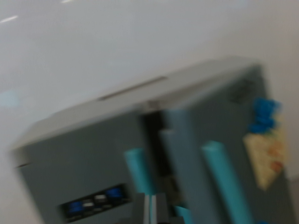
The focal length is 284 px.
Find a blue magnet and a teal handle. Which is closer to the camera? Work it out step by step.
Blue magnet: at (264, 114), depth ≈ 38.2 cm
Teal handle: at (226, 182), depth ≈ 30.7 cm
Depths: 30.7 < 38.2
Answer: teal handle
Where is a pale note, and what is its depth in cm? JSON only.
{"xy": [268, 156], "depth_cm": 39.0}
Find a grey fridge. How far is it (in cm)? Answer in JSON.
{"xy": [84, 158], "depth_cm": 36.2}
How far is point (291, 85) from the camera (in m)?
0.66
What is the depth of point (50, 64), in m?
0.57
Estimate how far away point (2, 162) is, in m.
0.59
